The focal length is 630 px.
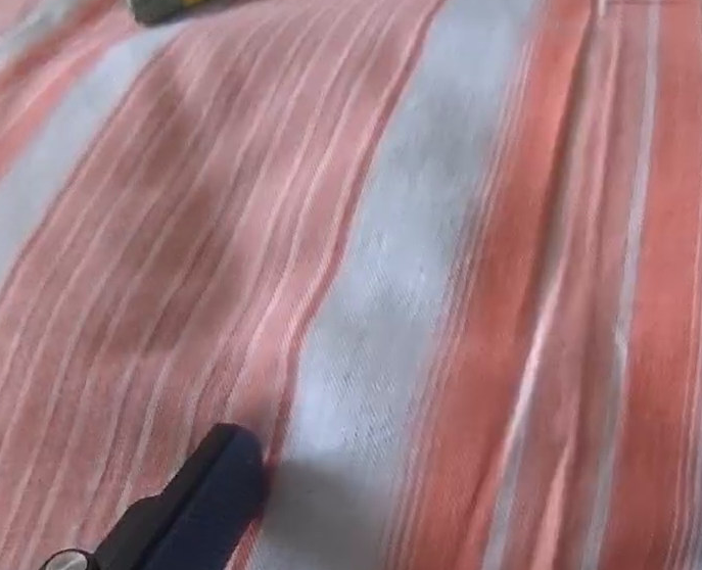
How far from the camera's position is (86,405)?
129 mm

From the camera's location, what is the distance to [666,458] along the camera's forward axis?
3.79 inches

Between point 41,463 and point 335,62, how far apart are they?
127 mm

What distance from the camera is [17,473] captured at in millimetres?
123

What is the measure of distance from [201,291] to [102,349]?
27 mm

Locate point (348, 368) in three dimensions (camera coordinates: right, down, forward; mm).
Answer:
(-1, 16, 122)

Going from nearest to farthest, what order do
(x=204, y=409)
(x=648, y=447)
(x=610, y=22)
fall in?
(x=648, y=447), (x=204, y=409), (x=610, y=22)

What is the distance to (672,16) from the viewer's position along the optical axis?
154mm

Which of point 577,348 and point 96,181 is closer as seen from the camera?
point 577,348

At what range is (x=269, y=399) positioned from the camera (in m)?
0.122

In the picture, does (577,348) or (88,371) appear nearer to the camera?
(577,348)

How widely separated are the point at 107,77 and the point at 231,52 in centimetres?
4.6

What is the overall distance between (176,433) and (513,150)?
0.096m

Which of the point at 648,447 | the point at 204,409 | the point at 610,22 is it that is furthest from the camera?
the point at 610,22

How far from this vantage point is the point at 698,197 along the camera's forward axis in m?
0.119

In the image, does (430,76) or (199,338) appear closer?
(199,338)

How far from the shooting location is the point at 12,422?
0.425 feet

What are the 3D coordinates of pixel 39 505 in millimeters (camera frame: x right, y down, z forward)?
(-70, 46, 119)

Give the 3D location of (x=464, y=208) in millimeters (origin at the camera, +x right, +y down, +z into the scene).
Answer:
(24, -16, 134)

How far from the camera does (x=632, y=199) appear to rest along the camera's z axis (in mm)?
124

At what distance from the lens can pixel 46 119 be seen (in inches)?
7.29

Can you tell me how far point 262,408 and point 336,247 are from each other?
0.125ft

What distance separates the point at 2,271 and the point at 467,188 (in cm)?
12.4
